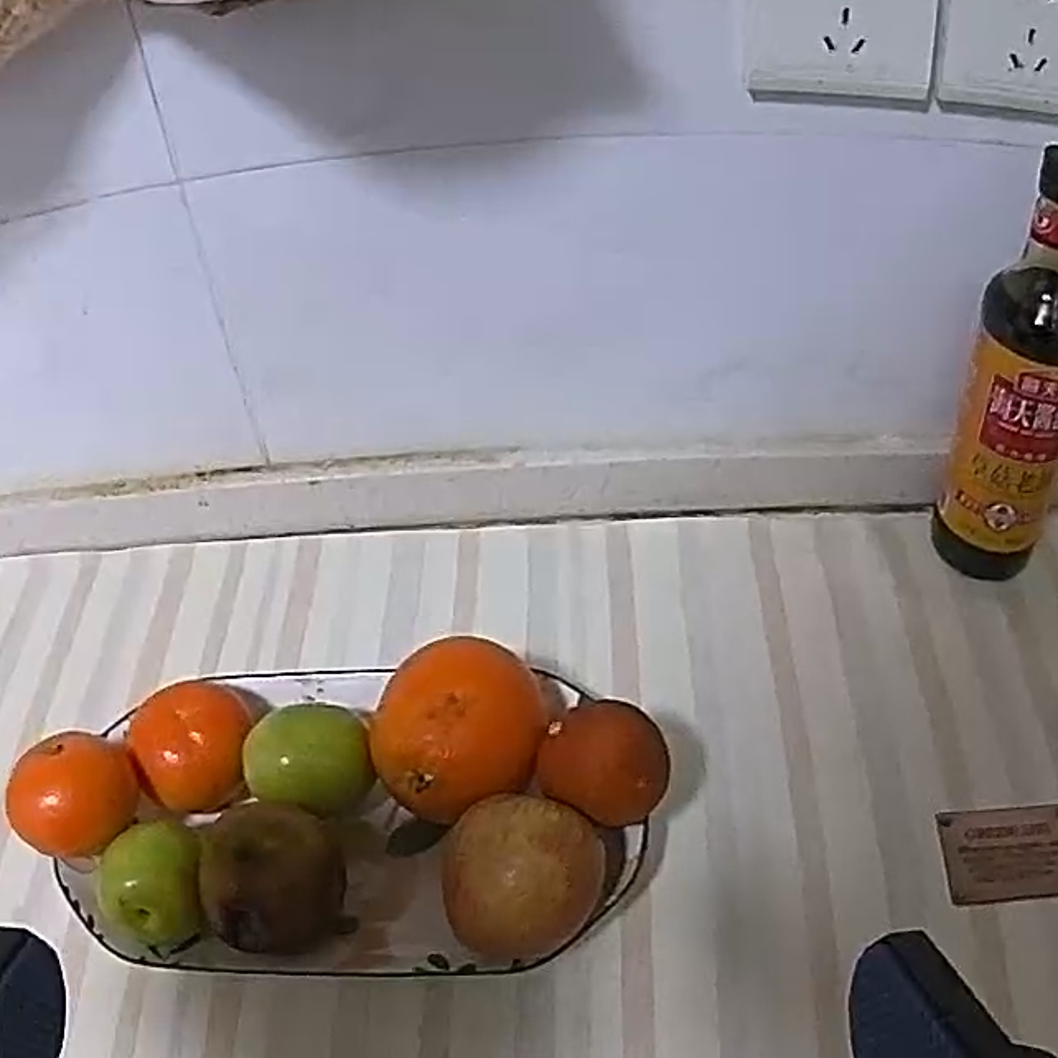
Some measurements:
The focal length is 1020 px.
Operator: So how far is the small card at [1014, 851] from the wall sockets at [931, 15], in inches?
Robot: Looks like 15.0 inches.
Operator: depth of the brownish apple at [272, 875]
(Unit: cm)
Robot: Looks like 39.2 centimetres.
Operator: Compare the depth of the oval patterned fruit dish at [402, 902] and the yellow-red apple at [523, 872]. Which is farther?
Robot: The oval patterned fruit dish is further away.
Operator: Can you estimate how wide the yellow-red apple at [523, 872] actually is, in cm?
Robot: Around 6.4 centimetres across.
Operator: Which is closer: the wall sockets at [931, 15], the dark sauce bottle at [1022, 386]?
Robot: The wall sockets is nearer.
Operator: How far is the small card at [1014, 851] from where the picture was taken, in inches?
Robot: I'd estimate 16.6 inches.
